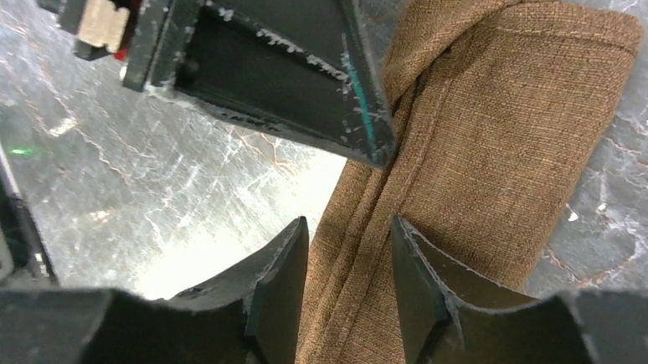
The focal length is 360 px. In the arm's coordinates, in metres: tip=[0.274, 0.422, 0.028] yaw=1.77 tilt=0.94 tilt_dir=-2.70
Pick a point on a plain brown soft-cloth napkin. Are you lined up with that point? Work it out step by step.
Plain brown soft-cloth napkin: at (509, 62)
Spot straight below the gripper: (354, 223)
Error right in the image ≈ 0.061 m
Error up in the image ≈ 0.061 m
Image right, in the arm's axes = (cos(yaw), sin(yaw)) = (cos(1.77), sin(1.77)) = (-0.198, 0.980)
Image up, in the arm's axes = (-sin(yaw), cos(yaw)) = (-0.980, -0.198)
Move = error right × image right + error up × image up = 0.061 × (-0.198, 0.980) + 0.061 × (-0.980, -0.198) = (-0.072, 0.048) m
Goal = tip + move = (0.274, 0.422) + (-0.072, 0.048) = (0.202, 0.470) m
Distance to move = √((-0.072)² + 0.048²) = 0.087 m
Lined up (within 0.02 m)? 0.087 ≥ 0.02, so no
